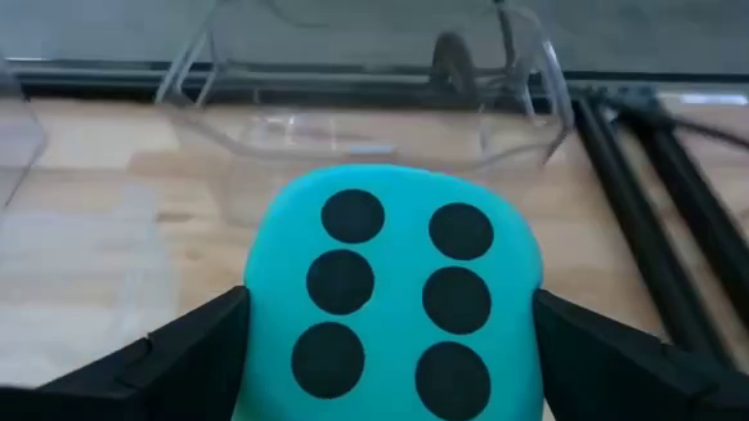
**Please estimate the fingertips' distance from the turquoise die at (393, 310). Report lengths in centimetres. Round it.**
Close to 1 cm.

